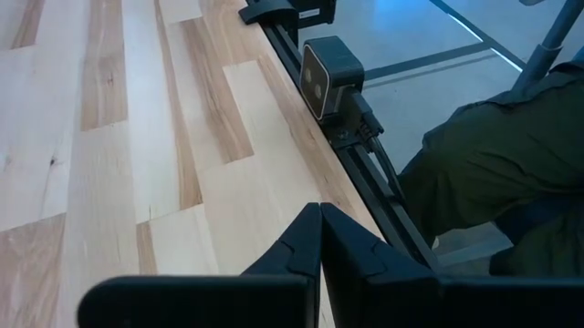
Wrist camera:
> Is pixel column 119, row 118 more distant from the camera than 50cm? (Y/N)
N
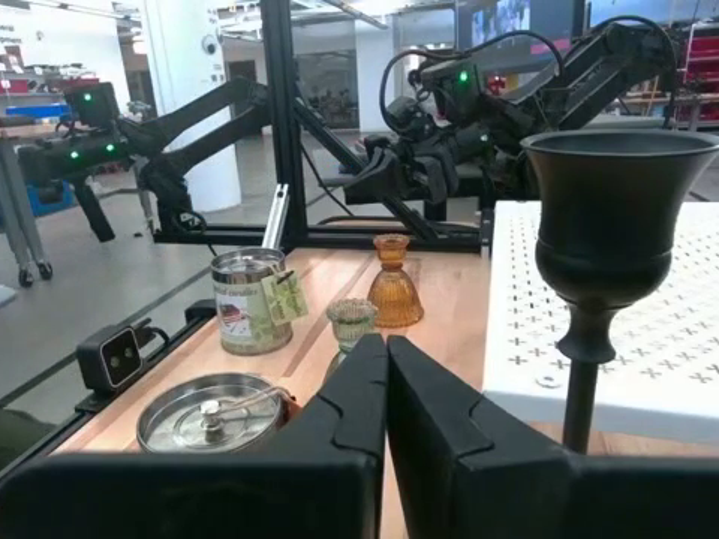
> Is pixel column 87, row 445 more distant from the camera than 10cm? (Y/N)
Y
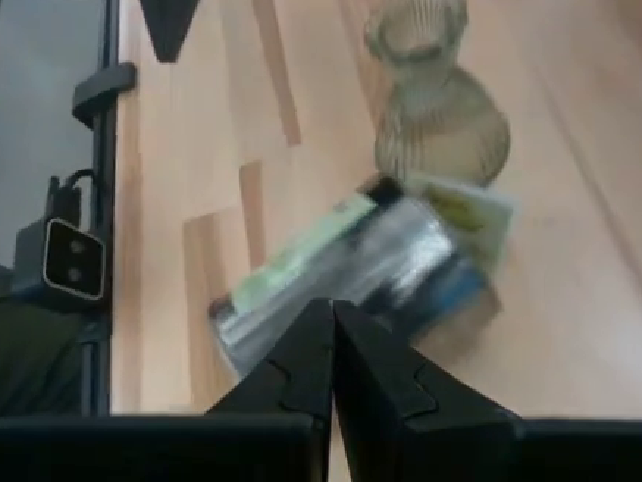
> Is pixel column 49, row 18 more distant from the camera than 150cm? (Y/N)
Y
